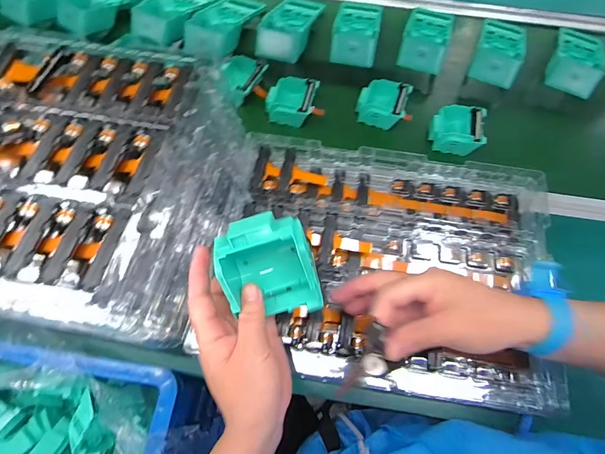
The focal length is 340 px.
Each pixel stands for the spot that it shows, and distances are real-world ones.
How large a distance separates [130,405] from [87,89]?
40.6 centimetres

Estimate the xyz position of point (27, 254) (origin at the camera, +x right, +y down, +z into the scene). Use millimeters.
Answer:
(-221, 22, 296)

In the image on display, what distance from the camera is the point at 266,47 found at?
633 millimetres

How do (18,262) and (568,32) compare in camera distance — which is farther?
(568,32)

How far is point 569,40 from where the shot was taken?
0.65 m

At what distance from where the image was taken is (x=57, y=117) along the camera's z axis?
349 millimetres

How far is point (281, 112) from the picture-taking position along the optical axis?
1.892ft

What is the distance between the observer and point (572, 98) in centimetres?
60.2

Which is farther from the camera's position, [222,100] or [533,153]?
[533,153]

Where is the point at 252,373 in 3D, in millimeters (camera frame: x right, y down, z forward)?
(-36, 108, 256)

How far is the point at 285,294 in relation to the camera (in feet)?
0.96

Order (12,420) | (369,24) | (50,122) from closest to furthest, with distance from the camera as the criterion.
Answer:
(50,122)
(12,420)
(369,24)

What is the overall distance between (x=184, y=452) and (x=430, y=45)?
693 mm

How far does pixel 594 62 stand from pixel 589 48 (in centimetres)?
6.9

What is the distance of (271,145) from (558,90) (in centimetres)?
56.3

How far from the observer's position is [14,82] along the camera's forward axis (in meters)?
0.37

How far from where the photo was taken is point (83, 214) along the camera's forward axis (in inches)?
12.01

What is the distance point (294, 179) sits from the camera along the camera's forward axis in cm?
43.4

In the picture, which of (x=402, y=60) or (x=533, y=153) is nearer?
(x=402, y=60)

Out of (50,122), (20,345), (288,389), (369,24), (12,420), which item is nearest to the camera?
(288,389)

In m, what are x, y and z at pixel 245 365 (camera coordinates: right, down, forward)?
(-0.041, 0.102, 0.256)

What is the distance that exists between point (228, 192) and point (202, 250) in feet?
0.48

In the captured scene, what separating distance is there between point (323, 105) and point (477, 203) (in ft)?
1.06
